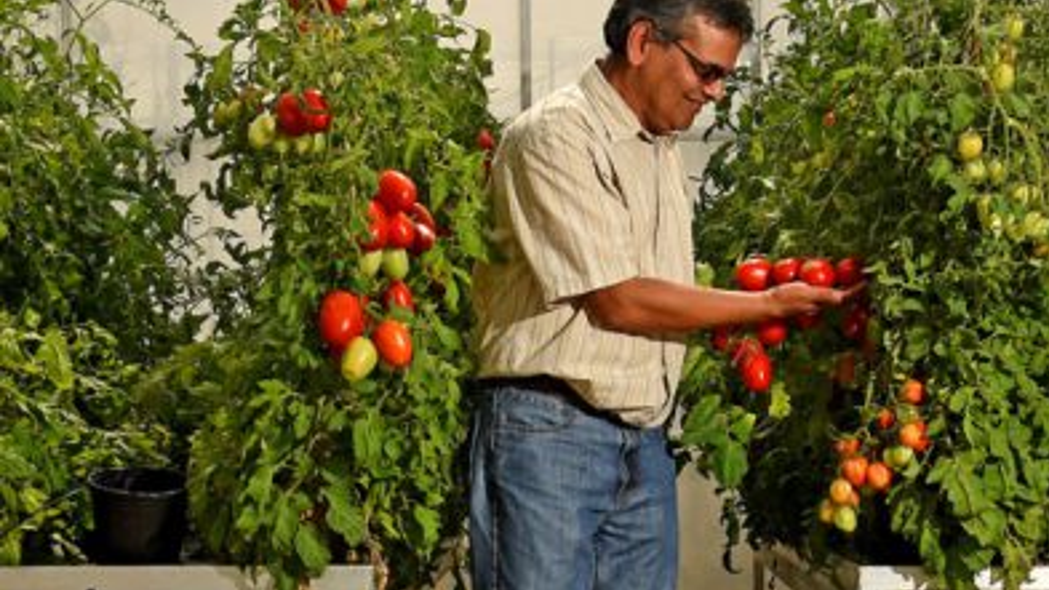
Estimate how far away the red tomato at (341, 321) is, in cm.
458.2
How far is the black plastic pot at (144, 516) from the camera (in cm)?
497.7
